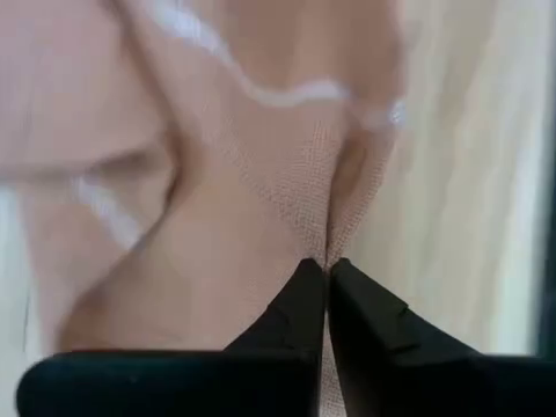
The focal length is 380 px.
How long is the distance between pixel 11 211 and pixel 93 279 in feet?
0.142

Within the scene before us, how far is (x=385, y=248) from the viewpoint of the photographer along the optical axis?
6.40 inches

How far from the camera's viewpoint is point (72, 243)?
15.1 centimetres

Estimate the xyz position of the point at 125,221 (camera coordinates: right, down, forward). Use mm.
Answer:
(-62, 5, 152)

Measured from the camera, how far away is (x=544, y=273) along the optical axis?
0.168m

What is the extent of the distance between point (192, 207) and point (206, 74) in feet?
0.179

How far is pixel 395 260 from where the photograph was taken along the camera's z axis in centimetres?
16.3

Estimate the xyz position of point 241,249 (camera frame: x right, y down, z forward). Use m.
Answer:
(-0.014, 0.016, 0.149)

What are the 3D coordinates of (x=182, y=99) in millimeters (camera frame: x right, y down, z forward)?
(-39, -45, 154)

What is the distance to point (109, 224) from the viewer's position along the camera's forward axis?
152 millimetres

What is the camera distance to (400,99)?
0.165m

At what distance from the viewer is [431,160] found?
0.166m

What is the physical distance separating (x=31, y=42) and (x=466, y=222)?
0.200 meters

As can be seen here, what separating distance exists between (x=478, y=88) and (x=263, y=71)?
9.8 cm

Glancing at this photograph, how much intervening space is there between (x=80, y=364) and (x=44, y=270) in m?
0.137

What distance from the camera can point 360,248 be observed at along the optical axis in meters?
0.161

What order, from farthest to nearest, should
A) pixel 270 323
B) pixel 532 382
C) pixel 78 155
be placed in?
pixel 78 155 → pixel 270 323 → pixel 532 382

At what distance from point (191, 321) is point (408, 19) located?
0.160 m

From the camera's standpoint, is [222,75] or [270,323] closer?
[270,323]

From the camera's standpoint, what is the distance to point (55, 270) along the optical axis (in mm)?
149

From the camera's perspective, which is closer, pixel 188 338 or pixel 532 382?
pixel 532 382

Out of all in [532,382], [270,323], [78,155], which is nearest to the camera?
[532,382]

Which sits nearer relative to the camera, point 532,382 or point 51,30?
point 532,382
